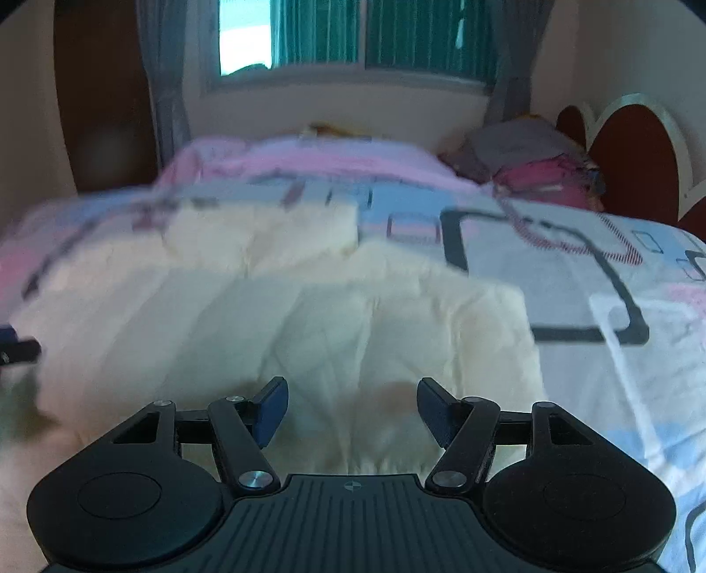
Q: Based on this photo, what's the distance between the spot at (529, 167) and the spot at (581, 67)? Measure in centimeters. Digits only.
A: 99.9
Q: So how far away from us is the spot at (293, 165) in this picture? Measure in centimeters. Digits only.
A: 64.8
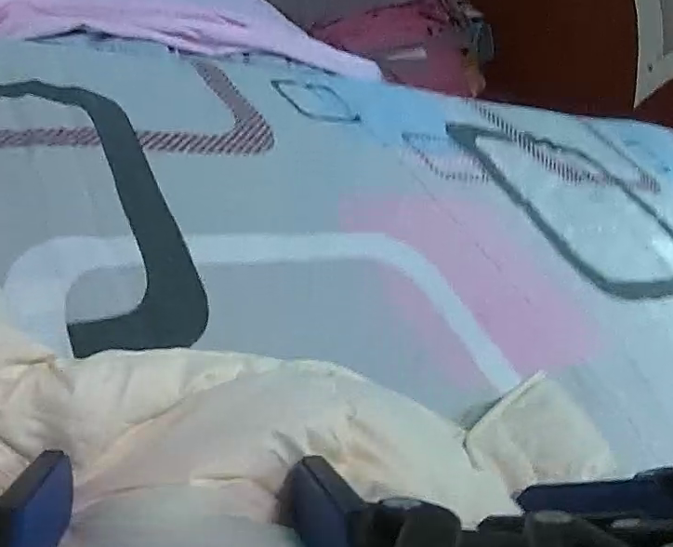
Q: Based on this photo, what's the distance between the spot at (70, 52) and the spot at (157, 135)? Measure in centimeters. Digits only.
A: 14.0
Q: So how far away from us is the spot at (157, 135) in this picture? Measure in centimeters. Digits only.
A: 42.4
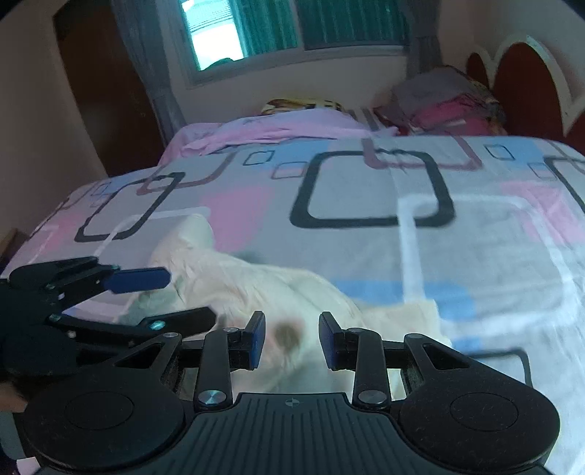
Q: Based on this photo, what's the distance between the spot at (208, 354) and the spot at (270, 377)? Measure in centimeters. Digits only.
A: 7.4
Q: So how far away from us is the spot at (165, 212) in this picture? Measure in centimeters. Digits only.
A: 51.5
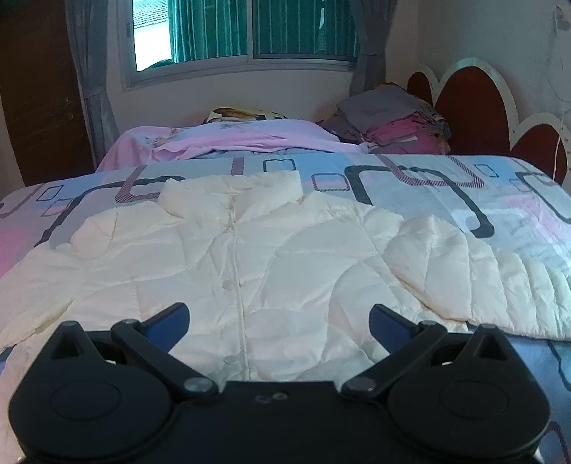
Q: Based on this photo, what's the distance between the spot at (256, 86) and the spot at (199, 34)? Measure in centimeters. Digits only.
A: 57.4
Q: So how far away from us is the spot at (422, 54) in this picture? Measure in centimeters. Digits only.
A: 158.4
